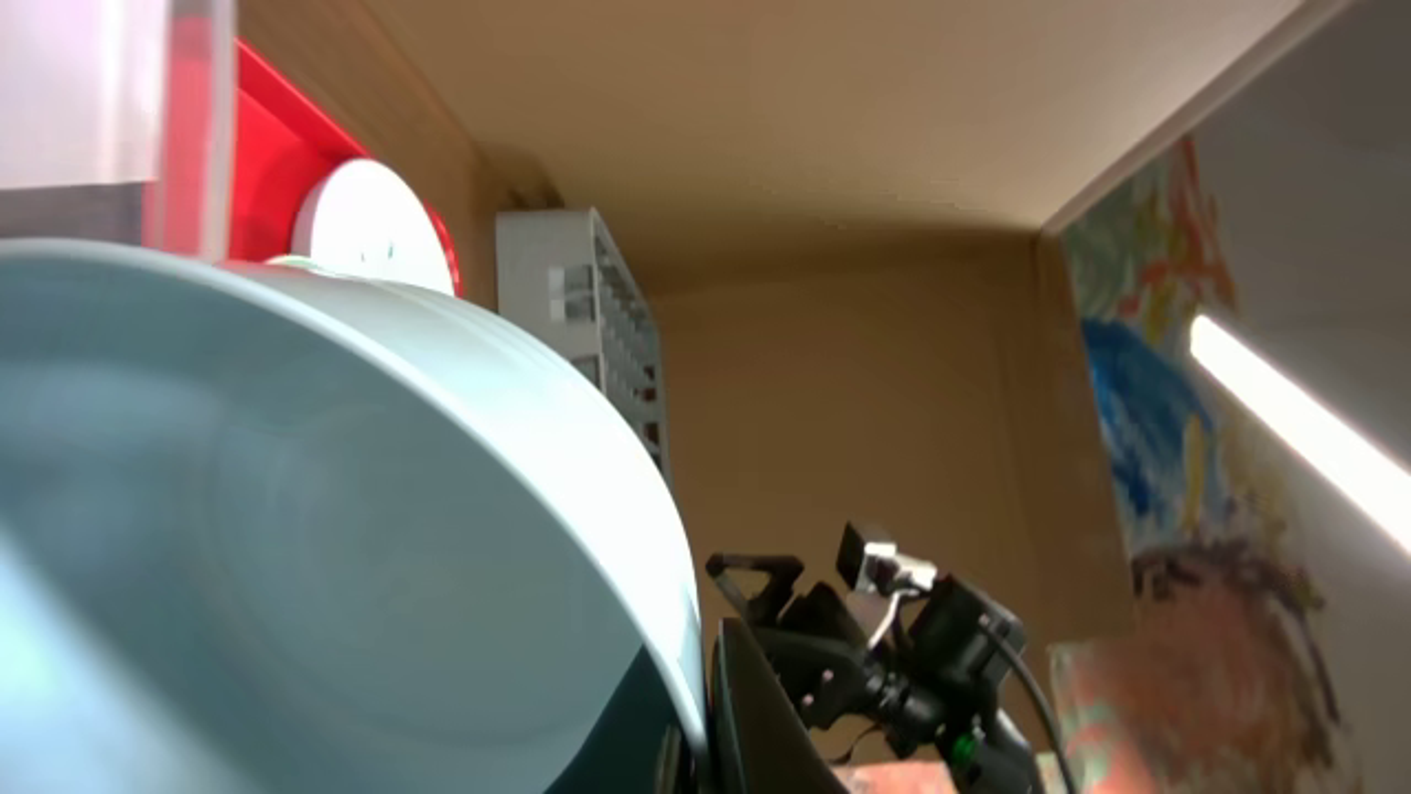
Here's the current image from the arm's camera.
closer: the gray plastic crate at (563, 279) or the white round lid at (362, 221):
the white round lid
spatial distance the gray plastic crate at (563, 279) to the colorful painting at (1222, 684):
3260 mm
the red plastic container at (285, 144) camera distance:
381 mm
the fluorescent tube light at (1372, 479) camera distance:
2206 mm
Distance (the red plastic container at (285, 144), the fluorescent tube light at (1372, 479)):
2960 mm
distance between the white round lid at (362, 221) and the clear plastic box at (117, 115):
256 mm
